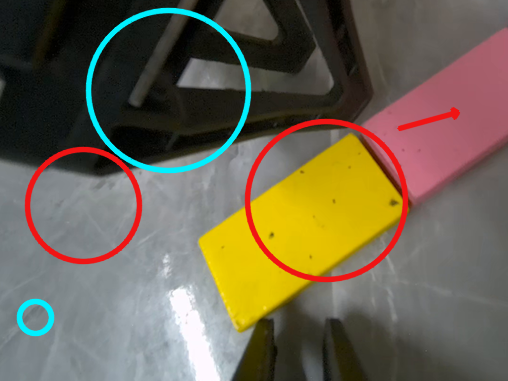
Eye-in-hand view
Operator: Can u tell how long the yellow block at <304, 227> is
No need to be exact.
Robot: About 6 centimetres.
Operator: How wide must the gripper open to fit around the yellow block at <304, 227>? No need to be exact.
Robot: About 3 centimetres.
